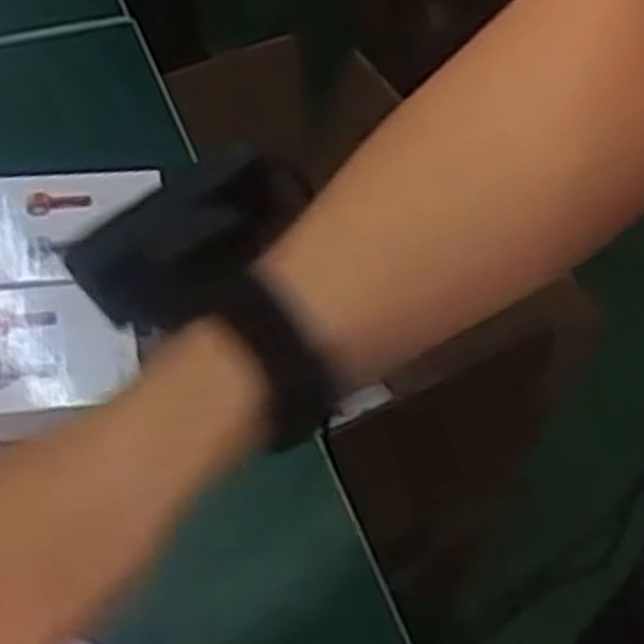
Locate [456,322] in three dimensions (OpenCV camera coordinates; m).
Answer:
(0.043, 0.000, 0.364)

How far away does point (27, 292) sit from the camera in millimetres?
537

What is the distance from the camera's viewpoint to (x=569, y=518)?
1052 millimetres

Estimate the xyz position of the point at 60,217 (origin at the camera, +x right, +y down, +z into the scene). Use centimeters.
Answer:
(-13.2, -5.3, 56.6)

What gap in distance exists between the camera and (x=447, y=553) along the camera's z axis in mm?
1036

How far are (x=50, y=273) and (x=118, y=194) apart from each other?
0.201ft

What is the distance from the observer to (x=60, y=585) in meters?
0.32

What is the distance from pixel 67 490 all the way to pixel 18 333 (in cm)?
21.9

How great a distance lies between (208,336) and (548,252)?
0.372 ft

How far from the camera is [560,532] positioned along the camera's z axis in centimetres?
105.1

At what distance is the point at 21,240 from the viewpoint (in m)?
0.55

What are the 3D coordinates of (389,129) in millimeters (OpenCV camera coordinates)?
(21, -61, 355)

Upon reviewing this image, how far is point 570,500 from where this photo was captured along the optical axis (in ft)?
3.44

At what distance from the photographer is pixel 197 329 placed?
33.1 cm

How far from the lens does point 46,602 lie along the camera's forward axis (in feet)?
1.05
